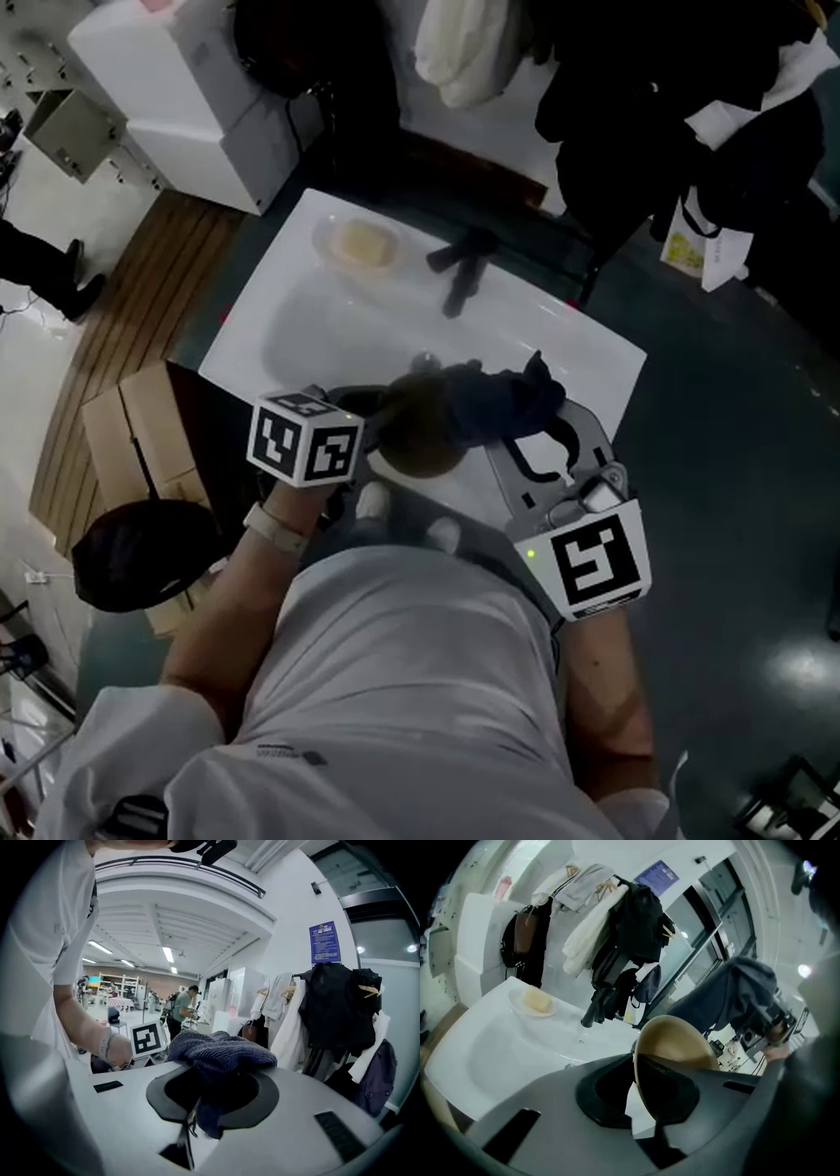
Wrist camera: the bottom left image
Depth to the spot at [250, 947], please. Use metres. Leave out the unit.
1.72
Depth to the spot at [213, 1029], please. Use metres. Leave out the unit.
1.62
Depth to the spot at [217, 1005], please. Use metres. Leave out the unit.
1.77
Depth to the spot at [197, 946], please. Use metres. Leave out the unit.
2.59
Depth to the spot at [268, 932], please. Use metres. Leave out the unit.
1.19
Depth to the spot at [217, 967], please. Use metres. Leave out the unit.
3.35
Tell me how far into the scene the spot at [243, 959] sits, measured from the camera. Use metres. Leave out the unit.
1.90
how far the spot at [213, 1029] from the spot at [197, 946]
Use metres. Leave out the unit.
2.38
